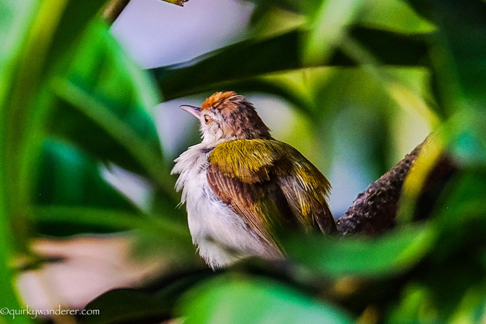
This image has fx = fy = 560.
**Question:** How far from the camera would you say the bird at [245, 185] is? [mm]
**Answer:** ~198 mm

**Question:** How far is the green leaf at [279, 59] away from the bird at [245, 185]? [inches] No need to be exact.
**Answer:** ~2 in

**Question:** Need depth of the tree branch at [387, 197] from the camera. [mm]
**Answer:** ~199 mm

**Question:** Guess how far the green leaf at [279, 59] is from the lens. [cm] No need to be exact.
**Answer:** ~21 cm

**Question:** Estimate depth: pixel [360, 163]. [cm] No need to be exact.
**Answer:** ~22 cm

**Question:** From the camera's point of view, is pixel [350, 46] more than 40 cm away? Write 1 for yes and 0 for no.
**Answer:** 0

